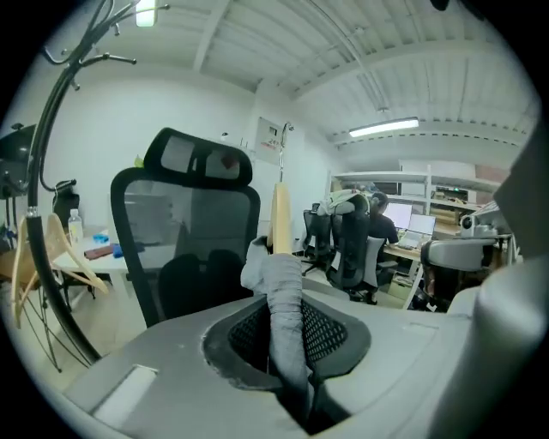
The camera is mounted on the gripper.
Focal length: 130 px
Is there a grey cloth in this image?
yes
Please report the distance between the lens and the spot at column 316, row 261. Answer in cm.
200cm
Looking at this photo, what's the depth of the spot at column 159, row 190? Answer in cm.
28cm
